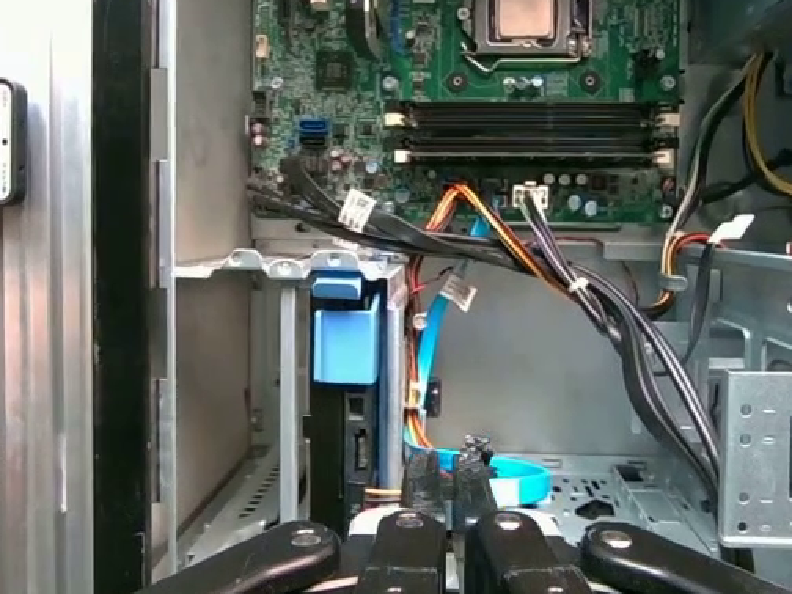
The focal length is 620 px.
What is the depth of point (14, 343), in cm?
39.6
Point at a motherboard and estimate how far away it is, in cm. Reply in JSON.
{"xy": [469, 8], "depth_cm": 35.3}
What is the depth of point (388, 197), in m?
0.36
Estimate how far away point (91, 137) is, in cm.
20.9
